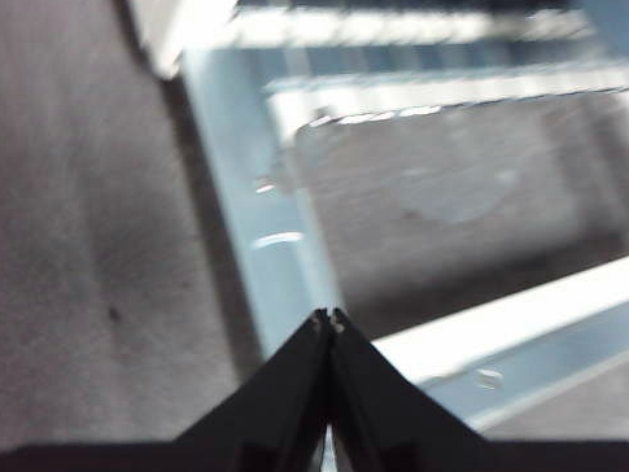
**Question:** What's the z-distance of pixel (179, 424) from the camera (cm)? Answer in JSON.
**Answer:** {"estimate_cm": 22.1}

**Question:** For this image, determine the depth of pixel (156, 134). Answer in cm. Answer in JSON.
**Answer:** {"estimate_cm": 24.9}

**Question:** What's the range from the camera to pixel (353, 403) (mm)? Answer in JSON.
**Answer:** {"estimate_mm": 90}

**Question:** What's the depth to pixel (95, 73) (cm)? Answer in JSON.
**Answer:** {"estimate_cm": 24.6}

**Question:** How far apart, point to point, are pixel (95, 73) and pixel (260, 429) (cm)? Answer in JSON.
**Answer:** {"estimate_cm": 20.6}

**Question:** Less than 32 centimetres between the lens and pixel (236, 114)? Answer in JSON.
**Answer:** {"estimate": true}

